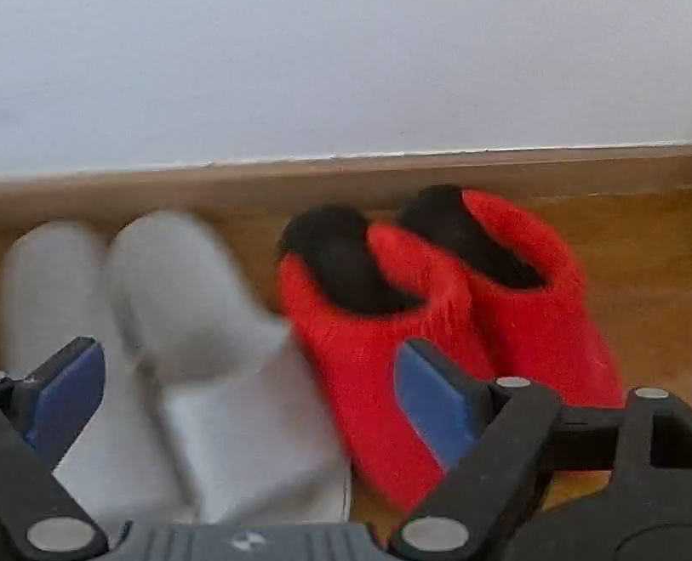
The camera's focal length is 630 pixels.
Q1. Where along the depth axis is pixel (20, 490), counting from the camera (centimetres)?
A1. Around 6.4 centimetres

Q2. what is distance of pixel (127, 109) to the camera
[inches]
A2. Around 13.8 inches

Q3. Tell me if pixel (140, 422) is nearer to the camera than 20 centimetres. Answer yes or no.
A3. No

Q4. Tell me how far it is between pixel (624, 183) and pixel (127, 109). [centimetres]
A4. Around 41.2 centimetres

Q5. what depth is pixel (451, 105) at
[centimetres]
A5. Around 39.6 centimetres

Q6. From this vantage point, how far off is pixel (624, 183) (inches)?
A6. Around 20.5 inches

